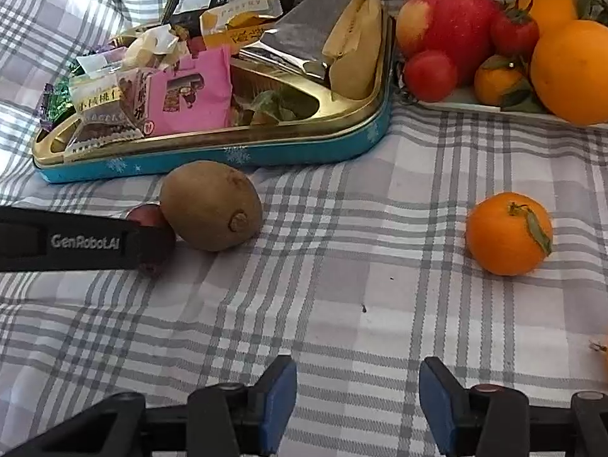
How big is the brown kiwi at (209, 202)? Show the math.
True size ≈ 5.1 cm
Opposite edges: (190, 163), (231, 246)
Size in pixels = √((231 − 190)² + (246 − 163)²) = 93 px
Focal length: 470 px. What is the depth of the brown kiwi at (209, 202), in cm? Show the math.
Distance from the camera = focal length × true size ÷ size in pixels = 470 × 5.1 ÷ 93 = 25.8 cm
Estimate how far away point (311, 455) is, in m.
0.187
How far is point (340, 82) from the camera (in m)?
0.293
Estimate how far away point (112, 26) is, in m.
0.418
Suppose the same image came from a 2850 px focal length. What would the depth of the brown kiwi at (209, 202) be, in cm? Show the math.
Distance from the camera = focal length × true size ÷ size in pixels = 2850 × 5.1 ÷ 93 = 156.3 cm
